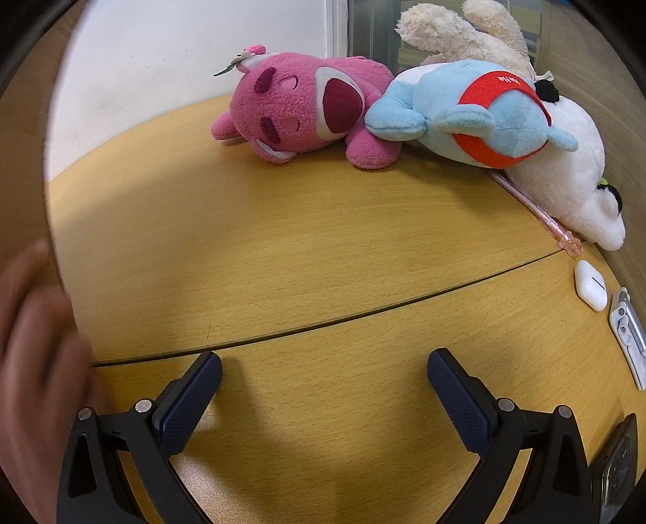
<question>Is the spot at (332,227) nearer the camera than the spot at (177,335), or is it the reverse?</question>
<answer>The spot at (177,335)</answer>
<question>how far the spot at (272,233) from the spot at (369,262)
(in centimeters)</question>
<answer>6.4 cm</answer>
<question>Report the depth value at the spot at (272,233). (in centimeters)</question>
<answer>15.6 cm</answer>
<question>Nearer to camera: the spot at (211,108), or the spot at (388,285)?</question>
<answer>The spot at (388,285)</answer>
<question>Give the 3D distance separating the spot at (388,285) and the spot at (267,179). (in centimeters)</question>
<answer>14.5 cm</answer>
<question>The spot at (369,262) nearer to the lens than the spot at (267,179)?</question>
<answer>Yes</answer>
<question>The spot at (332,227) to the spot at (177,335), how far, in centimeters?</question>
<answer>11.7 cm</answer>
